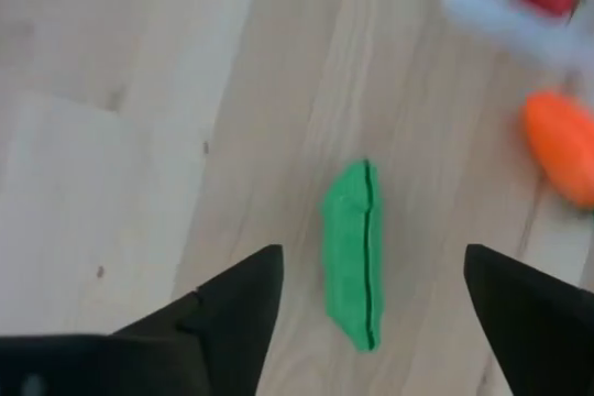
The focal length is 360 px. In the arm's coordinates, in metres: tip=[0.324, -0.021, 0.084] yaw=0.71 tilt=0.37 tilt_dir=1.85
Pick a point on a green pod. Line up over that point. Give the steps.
Green pod: pixel (353, 254)
Where the gripper would land: (342, 236)
Offset right in the picture ≈ 0.006 m
Offset up in the picture ≈ -0.009 m
Picture right, in the arm's axes = (cos(yaw), sin(yaw)) = (cos(0.71), sin(0.71)) = (0.758, 0.652)
Picture up, in the arm's axes = (-sin(yaw), cos(yaw)) = (-0.652, 0.758)
Move = offset right × picture right + offset up × picture up = 0.006 × (0.758, 0.652) + (-0.009) × (-0.652, 0.758) = (0.010, -0.003) m
New position = tip + move = (0.324, -0.021) + (0.010, -0.003) = (0.334, -0.024) m
Distance to move = √(0.010² + (-0.003)²) = 0.010 m
Lined up before the move (within 0.02 m)? 0.010 < 0.02, so yes
